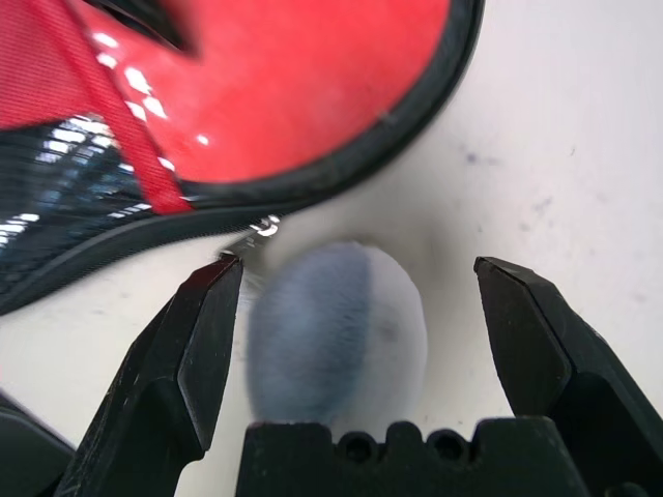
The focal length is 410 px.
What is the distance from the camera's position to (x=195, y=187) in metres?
0.16

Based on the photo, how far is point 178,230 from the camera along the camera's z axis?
0.543 feet

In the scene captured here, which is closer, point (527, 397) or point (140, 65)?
point (527, 397)

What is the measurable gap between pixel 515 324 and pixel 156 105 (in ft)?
0.48

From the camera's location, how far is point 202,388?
89 millimetres

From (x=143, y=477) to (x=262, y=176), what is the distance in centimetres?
12.1

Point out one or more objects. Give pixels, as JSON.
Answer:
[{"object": "grey-white pompom", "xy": [338, 321]}]

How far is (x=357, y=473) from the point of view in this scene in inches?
2.27

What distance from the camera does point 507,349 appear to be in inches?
4.13

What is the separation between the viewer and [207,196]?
16.5cm

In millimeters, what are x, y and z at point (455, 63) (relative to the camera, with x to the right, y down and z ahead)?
(55, -79, 174)

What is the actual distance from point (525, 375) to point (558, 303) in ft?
0.06

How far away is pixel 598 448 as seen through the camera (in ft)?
0.24

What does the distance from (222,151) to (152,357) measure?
0.338 feet

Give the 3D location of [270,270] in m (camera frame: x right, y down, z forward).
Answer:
(-0.023, 0.010, 0.173)

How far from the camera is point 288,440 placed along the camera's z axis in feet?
0.21

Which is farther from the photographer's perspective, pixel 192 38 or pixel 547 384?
pixel 192 38
